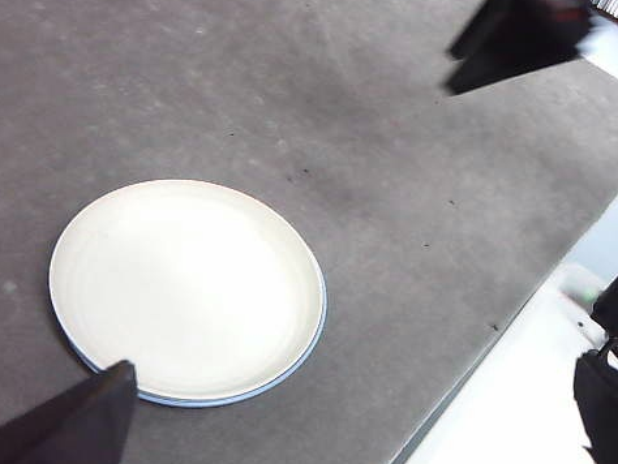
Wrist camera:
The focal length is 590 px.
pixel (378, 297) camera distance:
53 centimetres
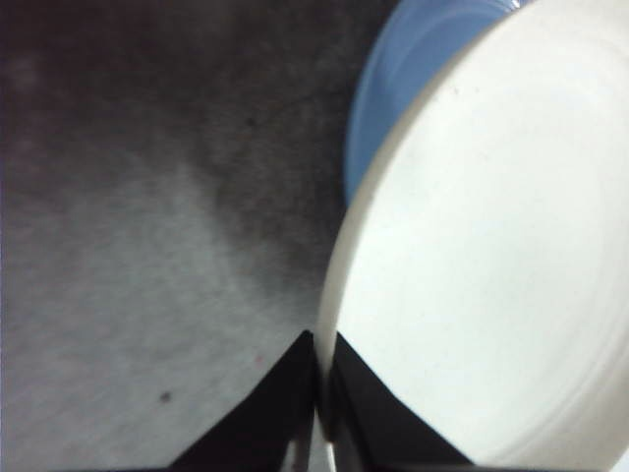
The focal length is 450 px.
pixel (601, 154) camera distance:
19 centimetres
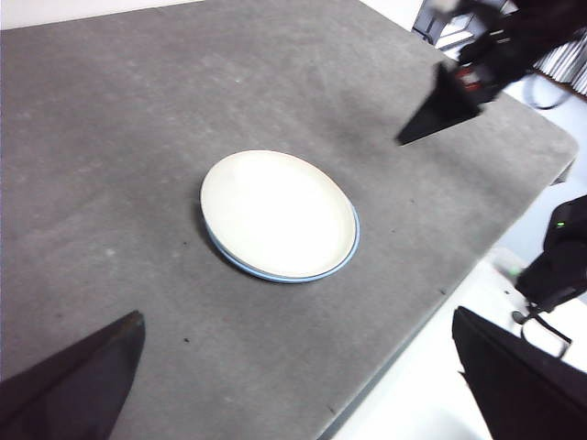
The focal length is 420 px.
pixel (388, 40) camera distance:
100 centimetres
